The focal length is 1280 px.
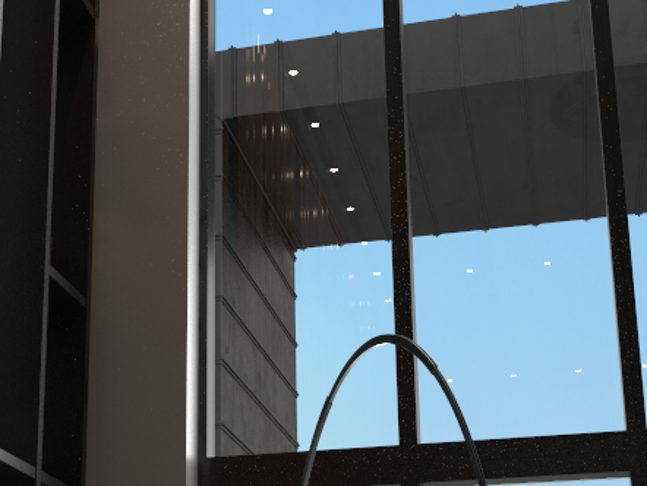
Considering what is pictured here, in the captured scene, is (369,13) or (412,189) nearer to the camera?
(412,189)

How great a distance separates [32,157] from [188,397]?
1.12 m

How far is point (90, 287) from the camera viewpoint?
531cm

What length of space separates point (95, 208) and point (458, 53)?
1694 millimetres

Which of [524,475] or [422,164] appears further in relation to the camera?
[422,164]

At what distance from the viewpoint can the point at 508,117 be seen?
18.2 ft

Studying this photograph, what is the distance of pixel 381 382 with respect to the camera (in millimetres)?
5214

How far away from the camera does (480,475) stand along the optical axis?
2373 mm

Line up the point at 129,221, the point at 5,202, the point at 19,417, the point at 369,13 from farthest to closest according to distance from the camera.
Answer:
the point at 369,13, the point at 129,221, the point at 5,202, the point at 19,417

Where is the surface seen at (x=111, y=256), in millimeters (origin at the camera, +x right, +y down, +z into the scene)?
(-887, 58, 5368)

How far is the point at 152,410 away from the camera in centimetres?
507

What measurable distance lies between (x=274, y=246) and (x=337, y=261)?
0.94 feet

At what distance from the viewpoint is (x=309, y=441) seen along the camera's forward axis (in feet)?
17.0

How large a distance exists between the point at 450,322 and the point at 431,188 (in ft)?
1.98

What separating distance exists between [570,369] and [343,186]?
125 centimetres

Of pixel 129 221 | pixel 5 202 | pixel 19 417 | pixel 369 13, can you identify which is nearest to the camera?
pixel 19 417

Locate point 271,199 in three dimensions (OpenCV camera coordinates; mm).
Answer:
(-228, -182, 5625)

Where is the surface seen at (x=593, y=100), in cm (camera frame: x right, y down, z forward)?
(111, -57, 551)

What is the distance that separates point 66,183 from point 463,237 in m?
1.69

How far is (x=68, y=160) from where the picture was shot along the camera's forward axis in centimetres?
554

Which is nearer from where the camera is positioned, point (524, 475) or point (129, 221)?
point (524, 475)

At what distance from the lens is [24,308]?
15.8 ft

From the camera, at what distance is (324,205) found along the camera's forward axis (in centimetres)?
557
